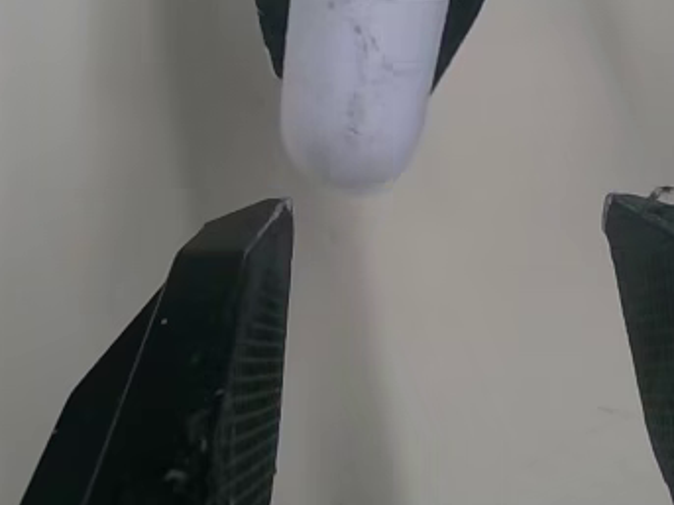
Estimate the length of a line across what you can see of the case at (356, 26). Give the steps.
Physical size ~ 2.0 cm
Edge pixels: (288, 18), (440, 37)
Size in pixels = sqrt((440 - 288)**2 + (37 - 18)**2) = 153 px
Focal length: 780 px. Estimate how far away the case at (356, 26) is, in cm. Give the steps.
Depth = focal length * physical size / size in pixels = 780 * 2.0 / 153 = 10.2 cm
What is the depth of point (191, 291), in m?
0.072
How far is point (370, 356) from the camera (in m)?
0.193
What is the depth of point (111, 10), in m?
0.221
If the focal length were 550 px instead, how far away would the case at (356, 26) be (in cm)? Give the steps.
Depth = focal length * physical size / size in pixels = 550 * 2.0 / 153 = 7.2 cm
